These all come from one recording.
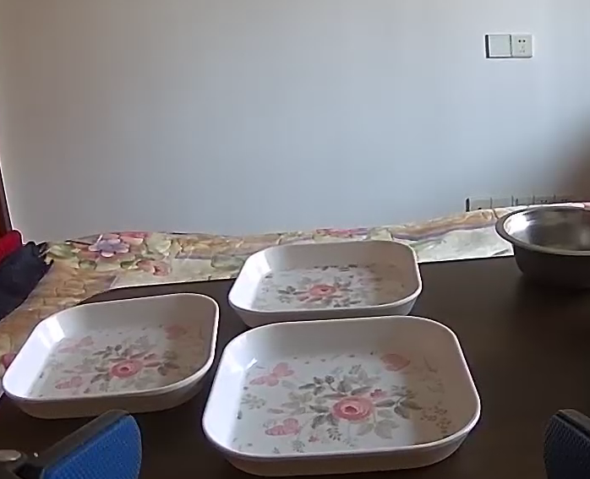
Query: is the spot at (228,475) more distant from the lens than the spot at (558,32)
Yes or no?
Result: no
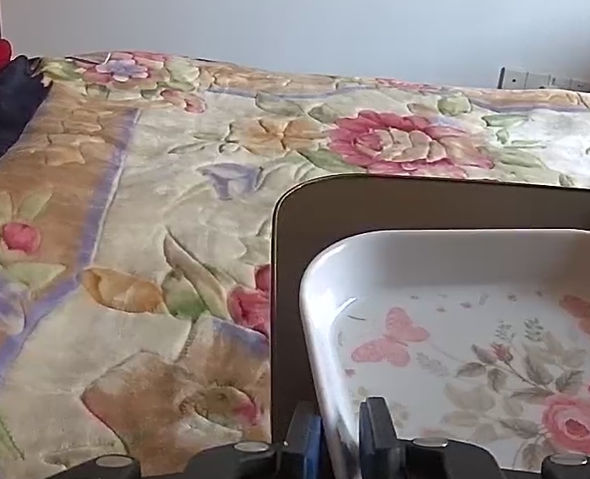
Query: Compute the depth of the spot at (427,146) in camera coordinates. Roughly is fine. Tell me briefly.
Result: I'd say 1.0 m.
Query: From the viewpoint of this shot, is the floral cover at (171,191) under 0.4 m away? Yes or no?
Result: no
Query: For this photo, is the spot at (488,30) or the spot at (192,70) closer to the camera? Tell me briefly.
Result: The nearer one is the spot at (192,70).
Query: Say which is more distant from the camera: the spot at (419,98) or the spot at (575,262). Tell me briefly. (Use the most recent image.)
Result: The spot at (419,98) is the more distant one.
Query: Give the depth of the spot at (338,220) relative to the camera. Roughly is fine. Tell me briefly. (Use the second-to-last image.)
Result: 2.2 m from the camera.
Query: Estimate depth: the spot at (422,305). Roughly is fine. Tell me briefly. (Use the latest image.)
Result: Depth: 0.2 m.
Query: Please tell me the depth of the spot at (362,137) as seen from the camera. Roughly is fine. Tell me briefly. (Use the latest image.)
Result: The camera is 1.0 m from the spot at (362,137).
